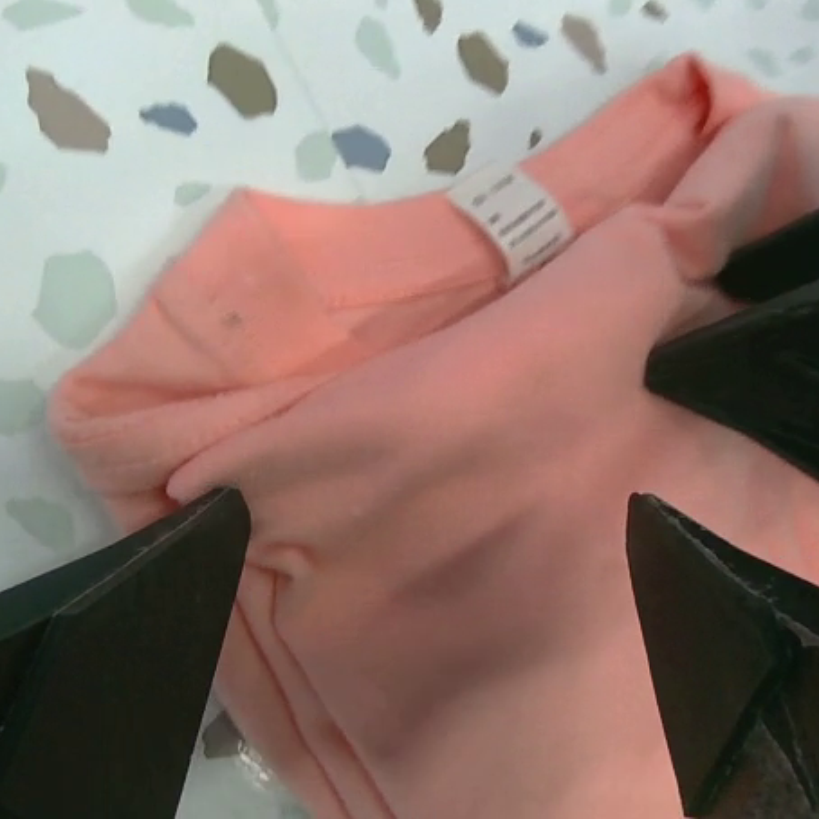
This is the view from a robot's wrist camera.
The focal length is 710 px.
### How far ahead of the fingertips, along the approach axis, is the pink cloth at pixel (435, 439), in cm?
1.3 cm

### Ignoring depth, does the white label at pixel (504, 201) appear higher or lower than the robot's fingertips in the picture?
higher

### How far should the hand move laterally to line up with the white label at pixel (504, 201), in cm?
1.7 cm right

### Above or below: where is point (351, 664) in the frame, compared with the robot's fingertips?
below

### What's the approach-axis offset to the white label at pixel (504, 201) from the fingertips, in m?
0.086 m

